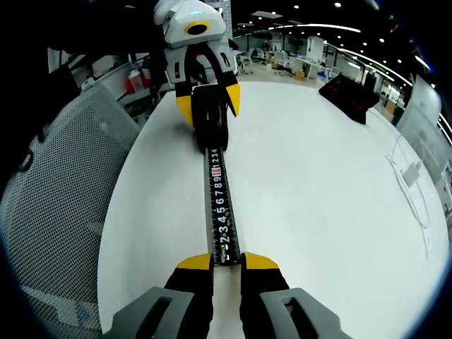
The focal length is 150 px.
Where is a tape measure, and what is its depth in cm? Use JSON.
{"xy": [224, 248], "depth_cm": 11.8}
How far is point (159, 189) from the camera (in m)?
0.176
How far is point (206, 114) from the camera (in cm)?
18.4
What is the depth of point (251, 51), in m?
3.013
